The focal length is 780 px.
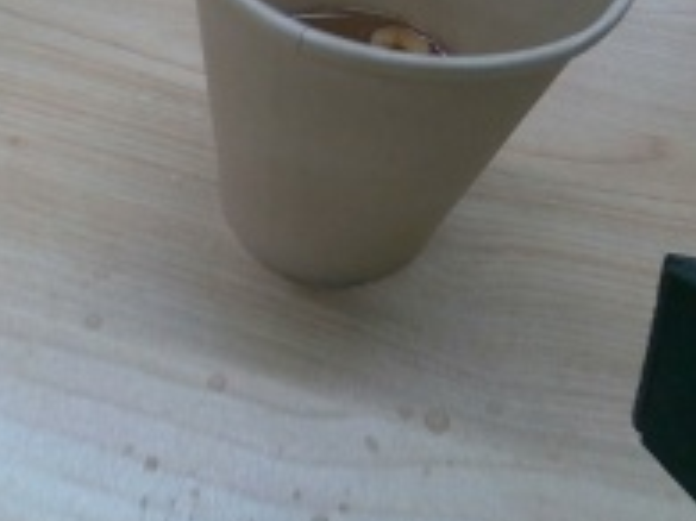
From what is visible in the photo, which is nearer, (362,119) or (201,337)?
(362,119)

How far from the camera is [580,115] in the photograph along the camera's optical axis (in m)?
0.220

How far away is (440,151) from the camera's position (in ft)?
0.444

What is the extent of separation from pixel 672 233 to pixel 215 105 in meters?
0.121

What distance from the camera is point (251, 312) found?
0.175 meters

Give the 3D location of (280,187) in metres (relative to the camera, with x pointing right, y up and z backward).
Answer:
(-0.014, 0.014, -0.150)

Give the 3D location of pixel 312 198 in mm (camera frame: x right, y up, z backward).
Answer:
(-7, 12, -149)

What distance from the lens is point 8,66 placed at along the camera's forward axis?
7.79 inches

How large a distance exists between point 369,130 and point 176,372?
0.071 meters

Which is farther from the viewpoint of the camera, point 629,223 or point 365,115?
point 629,223

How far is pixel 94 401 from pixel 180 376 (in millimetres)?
19

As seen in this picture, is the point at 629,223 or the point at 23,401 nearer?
the point at 23,401

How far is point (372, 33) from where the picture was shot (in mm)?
185

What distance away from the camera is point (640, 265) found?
7.85 inches

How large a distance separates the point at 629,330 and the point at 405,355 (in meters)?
0.053

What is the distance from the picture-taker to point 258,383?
16.7cm

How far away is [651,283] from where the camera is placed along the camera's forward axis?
0.197 metres

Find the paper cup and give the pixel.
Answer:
(405, 33)
